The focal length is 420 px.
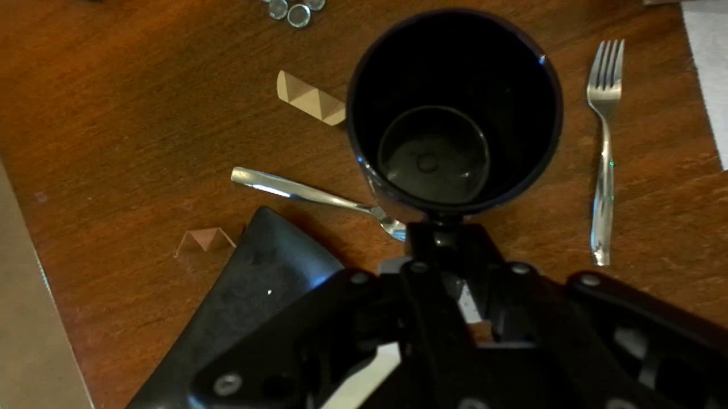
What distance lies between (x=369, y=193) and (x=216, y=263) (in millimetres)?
167

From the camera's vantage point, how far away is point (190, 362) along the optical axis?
388mm

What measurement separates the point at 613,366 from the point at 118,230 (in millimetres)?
458

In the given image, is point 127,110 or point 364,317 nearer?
point 364,317

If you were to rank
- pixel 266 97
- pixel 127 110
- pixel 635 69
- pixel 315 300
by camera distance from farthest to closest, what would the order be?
pixel 127 110
pixel 266 97
pixel 635 69
pixel 315 300

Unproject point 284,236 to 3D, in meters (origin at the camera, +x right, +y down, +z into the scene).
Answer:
(-0.070, 0.026, 0.357)

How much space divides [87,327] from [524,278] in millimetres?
476

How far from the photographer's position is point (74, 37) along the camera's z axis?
0.422 meters

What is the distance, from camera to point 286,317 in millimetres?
102

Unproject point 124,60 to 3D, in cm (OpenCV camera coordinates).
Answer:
(-24.0, -14.5, 41.3)

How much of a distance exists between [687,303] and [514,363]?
1.113ft

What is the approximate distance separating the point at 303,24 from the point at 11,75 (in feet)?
1.056

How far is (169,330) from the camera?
1.385ft

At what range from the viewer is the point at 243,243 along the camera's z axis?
36.8 centimetres

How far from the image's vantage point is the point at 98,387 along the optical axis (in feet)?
1.444

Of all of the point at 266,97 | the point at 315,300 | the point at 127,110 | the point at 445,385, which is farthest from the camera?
the point at 127,110

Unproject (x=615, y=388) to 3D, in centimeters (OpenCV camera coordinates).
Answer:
(4.3, 3.2, 7.3)

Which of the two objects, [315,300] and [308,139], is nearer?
[315,300]

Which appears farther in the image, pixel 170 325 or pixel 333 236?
pixel 170 325

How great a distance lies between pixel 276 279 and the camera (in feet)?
1.212

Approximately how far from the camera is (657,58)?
0.332m

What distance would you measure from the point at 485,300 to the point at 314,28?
0.323m

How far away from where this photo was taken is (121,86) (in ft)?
1.363
